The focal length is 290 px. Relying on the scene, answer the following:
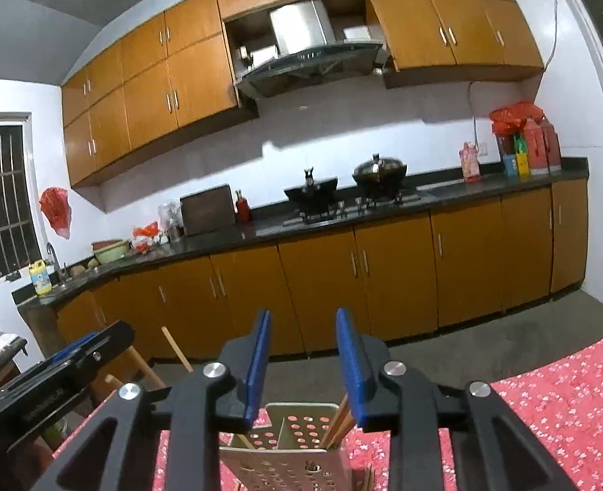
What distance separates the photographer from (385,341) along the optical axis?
58.25 inches

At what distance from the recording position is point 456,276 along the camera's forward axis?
1.327 m

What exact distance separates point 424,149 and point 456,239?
0.752m

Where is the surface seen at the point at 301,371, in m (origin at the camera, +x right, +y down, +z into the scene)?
(0.000, 0.700, 1.476)

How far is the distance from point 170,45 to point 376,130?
150.9 centimetres

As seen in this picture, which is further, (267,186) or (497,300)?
(267,186)

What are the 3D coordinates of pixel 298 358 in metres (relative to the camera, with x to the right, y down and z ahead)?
(-0.019, 0.671, 1.609)

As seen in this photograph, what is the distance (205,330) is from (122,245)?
1.090m

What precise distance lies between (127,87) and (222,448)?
2166 millimetres

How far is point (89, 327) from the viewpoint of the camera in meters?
1.295

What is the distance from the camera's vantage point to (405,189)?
5.718 feet

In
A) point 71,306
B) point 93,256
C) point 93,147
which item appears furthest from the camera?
point 93,256

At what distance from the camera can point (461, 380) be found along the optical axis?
1.051m

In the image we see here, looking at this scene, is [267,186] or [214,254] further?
[267,186]

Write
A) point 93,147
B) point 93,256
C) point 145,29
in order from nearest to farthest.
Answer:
1. point 145,29
2. point 93,147
3. point 93,256

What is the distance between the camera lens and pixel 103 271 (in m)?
1.574

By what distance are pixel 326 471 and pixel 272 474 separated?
0.060 m

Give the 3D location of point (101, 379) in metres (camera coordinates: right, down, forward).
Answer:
(-1.201, 0.799, 1.261)

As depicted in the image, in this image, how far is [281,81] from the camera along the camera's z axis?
1.516m

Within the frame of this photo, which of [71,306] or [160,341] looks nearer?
[71,306]

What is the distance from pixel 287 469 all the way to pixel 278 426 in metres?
0.062

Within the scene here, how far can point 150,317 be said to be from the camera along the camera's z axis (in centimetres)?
166.4

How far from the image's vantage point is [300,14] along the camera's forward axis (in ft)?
4.318
